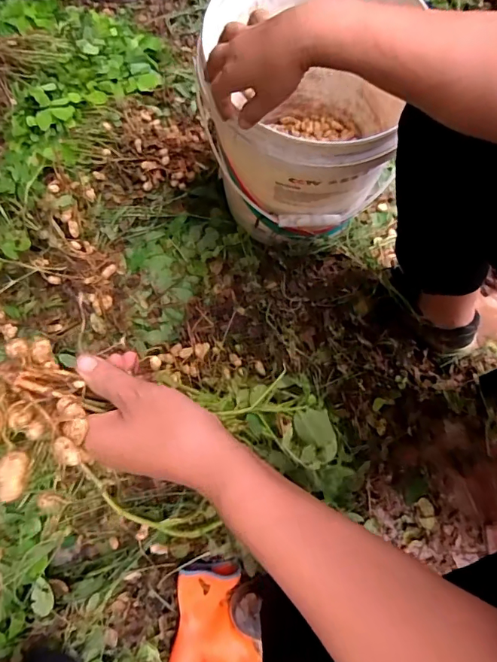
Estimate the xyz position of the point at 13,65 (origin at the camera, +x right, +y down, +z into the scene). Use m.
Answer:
(-0.460, -0.530, 0.907)

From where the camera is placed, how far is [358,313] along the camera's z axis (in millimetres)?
803

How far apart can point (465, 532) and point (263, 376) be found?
1.342ft

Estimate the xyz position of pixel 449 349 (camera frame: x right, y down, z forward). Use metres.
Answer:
(0.348, 0.029, 0.766)

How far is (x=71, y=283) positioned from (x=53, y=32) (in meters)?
0.608

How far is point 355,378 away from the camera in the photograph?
0.773 metres

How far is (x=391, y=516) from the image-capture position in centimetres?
74.9

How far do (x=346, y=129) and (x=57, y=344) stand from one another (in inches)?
26.06

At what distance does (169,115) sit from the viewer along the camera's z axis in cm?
89.8

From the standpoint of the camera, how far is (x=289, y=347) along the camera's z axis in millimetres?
795

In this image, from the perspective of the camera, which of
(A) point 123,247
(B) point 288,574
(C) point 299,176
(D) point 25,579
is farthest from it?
(A) point 123,247

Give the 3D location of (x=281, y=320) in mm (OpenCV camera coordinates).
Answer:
(63, -21, 810)

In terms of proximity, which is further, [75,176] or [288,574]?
[75,176]

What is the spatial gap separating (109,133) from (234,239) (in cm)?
29.0

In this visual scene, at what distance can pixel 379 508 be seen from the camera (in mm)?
757

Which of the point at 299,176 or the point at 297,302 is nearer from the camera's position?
the point at 299,176

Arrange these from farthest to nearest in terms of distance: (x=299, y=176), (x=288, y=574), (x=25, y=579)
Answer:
1. (x=25, y=579)
2. (x=299, y=176)
3. (x=288, y=574)

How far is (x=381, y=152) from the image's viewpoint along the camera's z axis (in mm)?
549

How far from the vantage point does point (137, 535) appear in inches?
29.62

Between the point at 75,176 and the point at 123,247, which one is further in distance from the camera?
the point at 123,247

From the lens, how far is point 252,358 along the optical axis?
81.3 cm

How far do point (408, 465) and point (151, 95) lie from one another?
2.767 ft

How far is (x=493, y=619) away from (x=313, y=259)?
63.5cm
